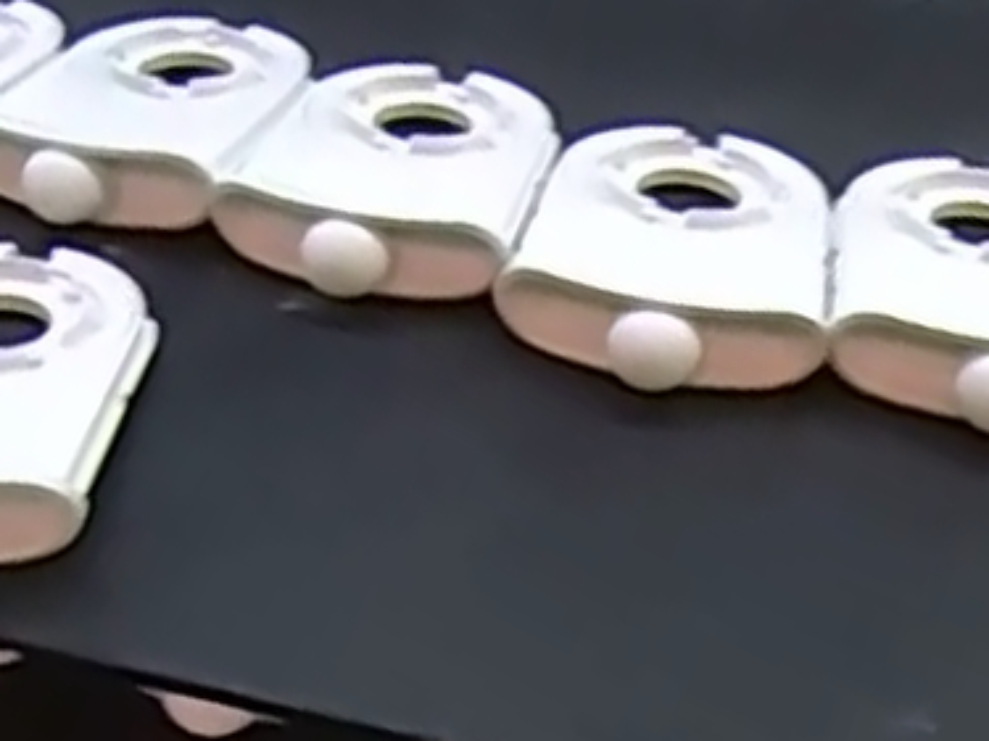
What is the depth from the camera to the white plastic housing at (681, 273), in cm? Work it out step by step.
Opposite edges: (493, 286), (827, 286)
Actual size parallel to the image plane ≈ 6.5 cm
Size in the image = 827 - 493 = 334 px
Focal length ≈ 1740 px
Distance from the camera = focal length * actual size / size in the image = 1740 * 6.5 / 334 = 33.9 cm
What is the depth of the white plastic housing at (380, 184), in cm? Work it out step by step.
Opposite edges: (218, 181), (543, 181)
Actual size parallel to the image plane ≈ 6.6 cm
Size in the image = 543 - 218 = 325 px
Distance from the camera = focal length * actual size / size in the image = 1740 * 6.6 / 325 = 35.3 cm
